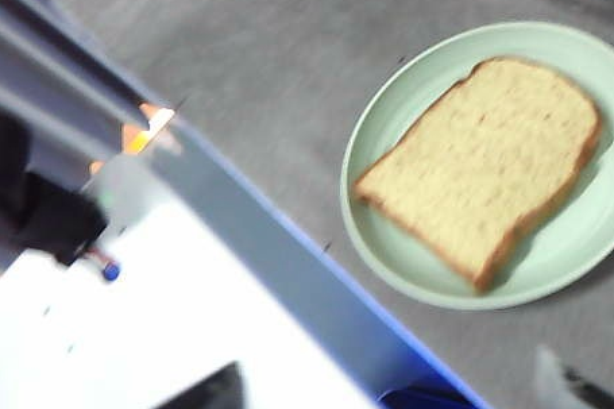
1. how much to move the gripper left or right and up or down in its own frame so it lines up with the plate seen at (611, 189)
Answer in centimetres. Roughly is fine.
right 13; down 2
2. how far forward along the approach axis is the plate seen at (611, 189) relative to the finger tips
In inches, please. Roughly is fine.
9
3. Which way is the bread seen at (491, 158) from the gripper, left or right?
right
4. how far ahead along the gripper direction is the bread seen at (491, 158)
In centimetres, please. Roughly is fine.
26
